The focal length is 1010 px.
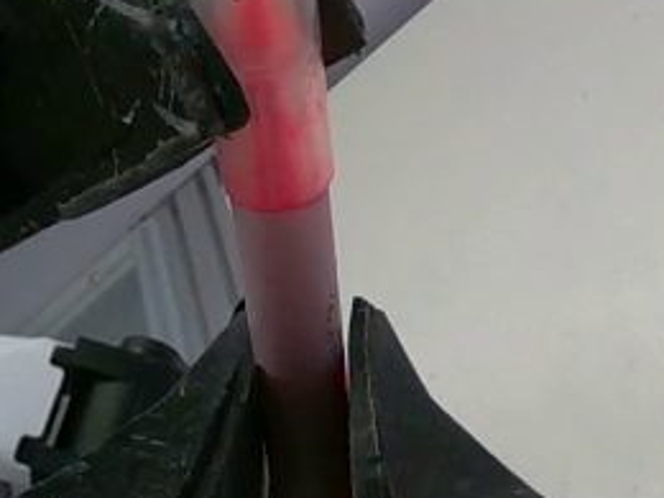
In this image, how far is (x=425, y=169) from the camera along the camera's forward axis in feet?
2.062

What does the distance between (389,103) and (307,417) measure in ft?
1.874

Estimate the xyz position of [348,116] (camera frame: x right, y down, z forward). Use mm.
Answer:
(12, -94, 706)

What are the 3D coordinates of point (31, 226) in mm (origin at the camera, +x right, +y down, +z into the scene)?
(-40, -3, 133)

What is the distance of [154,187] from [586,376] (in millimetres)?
418

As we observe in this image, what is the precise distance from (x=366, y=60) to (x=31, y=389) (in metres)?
0.362

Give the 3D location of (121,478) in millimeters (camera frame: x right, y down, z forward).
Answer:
(-18, 19, 86)

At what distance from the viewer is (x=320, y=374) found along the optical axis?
0.408 ft

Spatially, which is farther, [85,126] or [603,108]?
[603,108]

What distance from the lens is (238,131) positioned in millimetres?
105

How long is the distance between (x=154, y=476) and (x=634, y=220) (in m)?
0.457

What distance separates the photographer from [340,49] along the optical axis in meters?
0.109

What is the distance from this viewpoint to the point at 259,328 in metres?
0.121

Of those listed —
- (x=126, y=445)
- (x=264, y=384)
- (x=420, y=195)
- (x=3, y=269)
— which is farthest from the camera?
(x=3, y=269)

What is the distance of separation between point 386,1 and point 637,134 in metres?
0.260

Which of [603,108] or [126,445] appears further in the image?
[603,108]

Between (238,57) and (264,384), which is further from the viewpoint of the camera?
(264,384)

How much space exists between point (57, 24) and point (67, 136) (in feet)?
0.053

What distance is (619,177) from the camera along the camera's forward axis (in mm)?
529

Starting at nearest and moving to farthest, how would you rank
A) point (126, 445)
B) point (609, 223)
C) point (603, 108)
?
point (126, 445), point (609, 223), point (603, 108)

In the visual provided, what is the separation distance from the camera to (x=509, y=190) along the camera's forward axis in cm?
57.4

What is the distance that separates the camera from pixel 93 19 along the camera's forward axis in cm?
9.9

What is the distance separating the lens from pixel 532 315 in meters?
0.522
